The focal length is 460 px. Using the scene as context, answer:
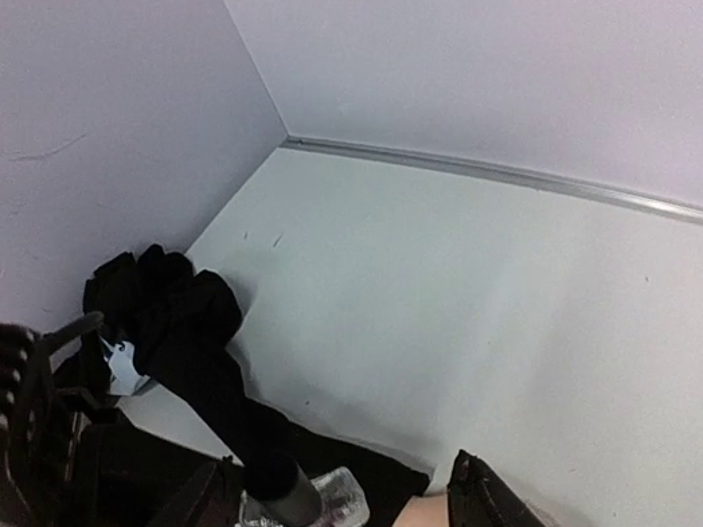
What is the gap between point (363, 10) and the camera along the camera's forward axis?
0.55m

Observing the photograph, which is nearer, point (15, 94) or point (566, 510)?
point (566, 510)

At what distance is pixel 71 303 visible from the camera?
1.945 feet

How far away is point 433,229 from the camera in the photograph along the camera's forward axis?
0.59 m

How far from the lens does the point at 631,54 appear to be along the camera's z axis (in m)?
0.40

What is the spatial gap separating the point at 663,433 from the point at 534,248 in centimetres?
26.0

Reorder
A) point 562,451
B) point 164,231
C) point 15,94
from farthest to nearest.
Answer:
point 164,231
point 15,94
point 562,451

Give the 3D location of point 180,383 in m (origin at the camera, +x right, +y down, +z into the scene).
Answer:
(-0.188, 0.134, 0.478)

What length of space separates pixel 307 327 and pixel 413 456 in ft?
0.68

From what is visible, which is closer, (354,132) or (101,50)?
(101,50)

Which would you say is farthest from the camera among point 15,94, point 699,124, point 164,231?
point 164,231

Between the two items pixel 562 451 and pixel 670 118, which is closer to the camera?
pixel 562 451

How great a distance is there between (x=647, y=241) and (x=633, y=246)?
0.02 metres

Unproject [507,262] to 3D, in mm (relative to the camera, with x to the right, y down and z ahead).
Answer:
(181, 0, 519)

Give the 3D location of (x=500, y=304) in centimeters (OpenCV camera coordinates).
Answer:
(16.3, 4.5, 48.9)

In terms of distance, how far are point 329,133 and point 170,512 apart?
77.4 cm

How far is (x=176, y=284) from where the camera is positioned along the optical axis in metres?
0.60

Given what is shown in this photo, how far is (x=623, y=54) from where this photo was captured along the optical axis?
405mm

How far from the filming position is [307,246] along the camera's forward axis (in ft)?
2.10

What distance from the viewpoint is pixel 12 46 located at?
42.4 centimetres

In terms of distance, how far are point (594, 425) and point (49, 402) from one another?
0.43 m

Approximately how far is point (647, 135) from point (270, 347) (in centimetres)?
52.2

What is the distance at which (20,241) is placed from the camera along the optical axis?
0.51m
